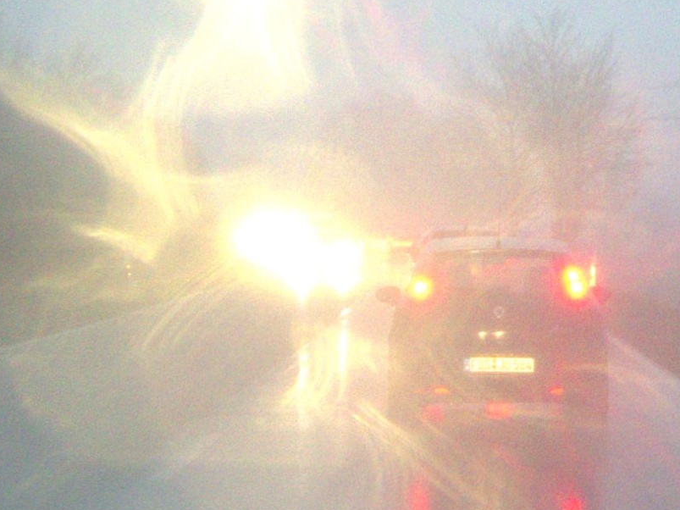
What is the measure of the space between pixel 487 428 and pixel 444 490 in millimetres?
548

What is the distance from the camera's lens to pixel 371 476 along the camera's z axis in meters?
20.8

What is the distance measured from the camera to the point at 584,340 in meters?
20.7

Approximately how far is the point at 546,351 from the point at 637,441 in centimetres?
92

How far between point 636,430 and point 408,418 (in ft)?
5.34

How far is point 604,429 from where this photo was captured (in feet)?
67.6

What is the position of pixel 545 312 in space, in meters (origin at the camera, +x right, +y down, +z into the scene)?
(1.47, 0.41, 20.66)

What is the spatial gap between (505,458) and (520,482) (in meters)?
0.21

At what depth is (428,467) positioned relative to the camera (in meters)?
20.7

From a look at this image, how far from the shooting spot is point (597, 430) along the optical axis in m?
20.7

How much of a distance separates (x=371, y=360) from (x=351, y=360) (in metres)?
0.16

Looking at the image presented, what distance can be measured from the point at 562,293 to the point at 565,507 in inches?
59.8

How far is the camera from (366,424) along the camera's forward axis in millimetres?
20626

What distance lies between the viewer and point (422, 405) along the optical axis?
20.7 m

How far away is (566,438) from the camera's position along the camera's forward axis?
2063 cm

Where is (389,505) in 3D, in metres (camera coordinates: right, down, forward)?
(0.36, 1.78, 20.75)

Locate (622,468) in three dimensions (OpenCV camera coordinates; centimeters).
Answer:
(202, 152, 2067)

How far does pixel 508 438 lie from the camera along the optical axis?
2066 centimetres
